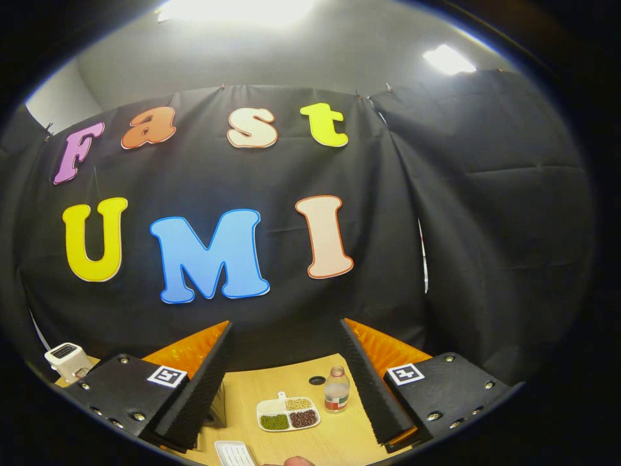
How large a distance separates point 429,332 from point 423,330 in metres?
0.051

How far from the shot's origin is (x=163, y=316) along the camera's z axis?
0.469 meters

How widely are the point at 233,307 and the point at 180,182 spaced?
1.554 ft

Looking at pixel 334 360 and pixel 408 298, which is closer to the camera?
pixel 334 360

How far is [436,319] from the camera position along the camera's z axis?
2.157ft

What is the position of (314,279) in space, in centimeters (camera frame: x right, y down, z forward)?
(1.6, 17.3, 66.9)

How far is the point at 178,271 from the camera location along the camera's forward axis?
50.9cm

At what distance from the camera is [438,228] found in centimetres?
66.2

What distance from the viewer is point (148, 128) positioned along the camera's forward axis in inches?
19.02

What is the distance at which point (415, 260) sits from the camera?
2.536ft

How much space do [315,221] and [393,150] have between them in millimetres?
531

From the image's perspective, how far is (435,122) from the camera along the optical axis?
0.594m

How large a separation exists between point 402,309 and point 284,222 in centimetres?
62.3

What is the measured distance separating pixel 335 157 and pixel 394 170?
265 mm

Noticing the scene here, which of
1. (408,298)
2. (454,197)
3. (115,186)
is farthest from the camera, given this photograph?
(408,298)

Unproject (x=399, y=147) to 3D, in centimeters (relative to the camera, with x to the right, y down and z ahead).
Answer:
(41.2, -43.2, 79.7)

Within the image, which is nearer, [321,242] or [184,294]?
[184,294]

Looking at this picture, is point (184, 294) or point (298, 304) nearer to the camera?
point (184, 294)

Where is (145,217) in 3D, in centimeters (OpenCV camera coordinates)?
(-49.3, -5.7, 48.0)

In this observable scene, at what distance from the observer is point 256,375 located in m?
0.521

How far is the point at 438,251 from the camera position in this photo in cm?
65.8

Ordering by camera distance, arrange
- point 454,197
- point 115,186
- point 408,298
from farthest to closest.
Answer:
1. point 408,298
2. point 454,197
3. point 115,186

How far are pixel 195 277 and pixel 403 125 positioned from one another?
105.7cm
